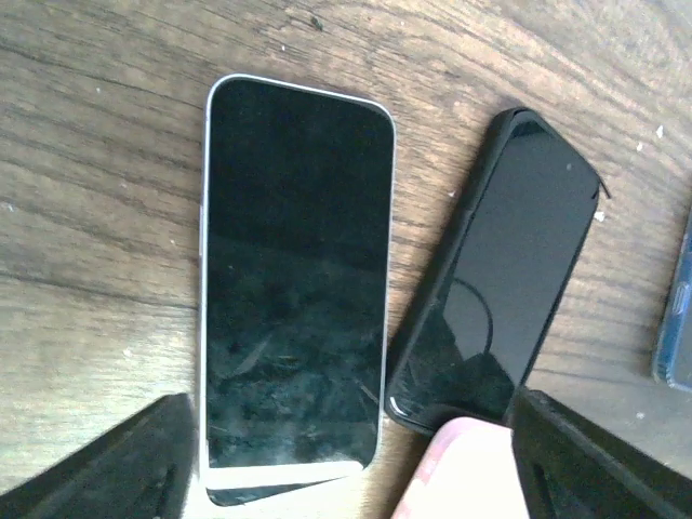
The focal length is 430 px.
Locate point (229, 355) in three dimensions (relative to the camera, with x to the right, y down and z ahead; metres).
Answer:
(-0.041, 0.031, 0.143)

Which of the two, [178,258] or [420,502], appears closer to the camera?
[178,258]

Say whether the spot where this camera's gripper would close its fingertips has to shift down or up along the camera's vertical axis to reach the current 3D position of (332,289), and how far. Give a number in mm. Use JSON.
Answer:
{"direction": "up", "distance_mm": 25}

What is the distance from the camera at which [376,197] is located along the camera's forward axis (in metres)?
0.163

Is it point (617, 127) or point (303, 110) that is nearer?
point (303, 110)

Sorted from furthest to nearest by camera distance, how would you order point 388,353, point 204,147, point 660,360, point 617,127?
point 660,360 > point 617,127 > point 388,353 > point 204,147

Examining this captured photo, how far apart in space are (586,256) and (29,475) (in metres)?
0.265

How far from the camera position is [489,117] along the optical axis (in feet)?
0.638

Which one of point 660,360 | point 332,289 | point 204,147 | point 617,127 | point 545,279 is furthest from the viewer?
point 660,360

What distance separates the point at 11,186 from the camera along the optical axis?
11.8cm

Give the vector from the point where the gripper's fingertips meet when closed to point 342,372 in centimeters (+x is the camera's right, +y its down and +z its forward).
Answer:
(-0.4, 0.7, 6.8)

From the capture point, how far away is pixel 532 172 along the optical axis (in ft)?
0.633

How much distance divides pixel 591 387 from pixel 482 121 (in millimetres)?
176

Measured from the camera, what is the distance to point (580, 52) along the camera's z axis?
218 millimetres

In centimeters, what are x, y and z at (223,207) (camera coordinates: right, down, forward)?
(-4.1, -1.8, 13.7)

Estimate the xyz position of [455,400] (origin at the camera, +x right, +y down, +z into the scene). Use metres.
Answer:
(0.047, 0.061, 0.188)

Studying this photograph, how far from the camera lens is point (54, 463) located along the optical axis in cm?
13.0

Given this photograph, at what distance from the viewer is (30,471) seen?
0.127 metres

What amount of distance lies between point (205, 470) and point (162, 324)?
2.06 inches

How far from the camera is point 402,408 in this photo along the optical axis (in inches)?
6.94

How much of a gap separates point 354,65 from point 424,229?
0.237 feet

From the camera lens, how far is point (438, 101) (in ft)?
0.591

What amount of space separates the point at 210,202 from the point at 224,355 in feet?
0.166

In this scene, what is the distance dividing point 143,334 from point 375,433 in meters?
0.097

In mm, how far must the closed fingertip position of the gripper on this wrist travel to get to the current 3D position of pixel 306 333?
63

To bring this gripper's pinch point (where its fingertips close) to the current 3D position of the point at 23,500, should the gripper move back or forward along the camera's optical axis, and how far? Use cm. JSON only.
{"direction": "back", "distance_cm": 4.1}

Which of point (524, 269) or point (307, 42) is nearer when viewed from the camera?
point (307, 42)
